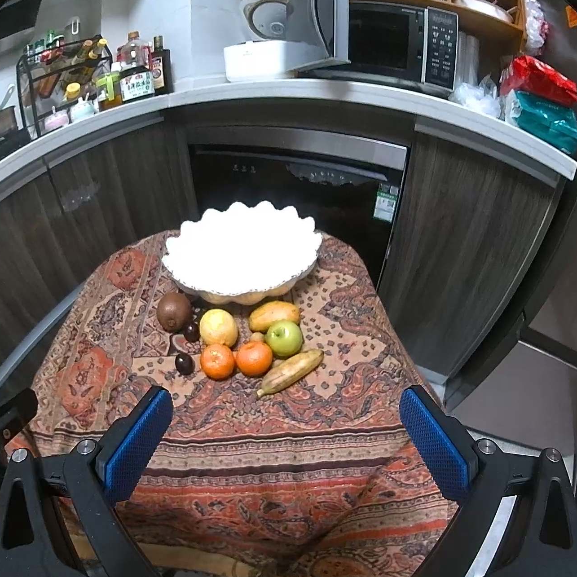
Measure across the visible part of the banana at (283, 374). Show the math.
Physical span ≈ 10.1 cm
Edges: (256, 391), (323, 352)
Apparent span = √((323 - 256)² + (391 - 352)²) = 78 px
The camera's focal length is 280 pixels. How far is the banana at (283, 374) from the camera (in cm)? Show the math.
Distance from the camera = focal length × physical span / apparent span = 280 × 10.1 / 78 = 36.3 cm
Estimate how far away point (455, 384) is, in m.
0.745
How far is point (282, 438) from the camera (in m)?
0.297
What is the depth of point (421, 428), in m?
0.088
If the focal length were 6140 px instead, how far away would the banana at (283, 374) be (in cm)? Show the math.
Distance from the camera = focal length × physical span / apparent span = 6140 × 10.1 / 78 = 795.1 cm
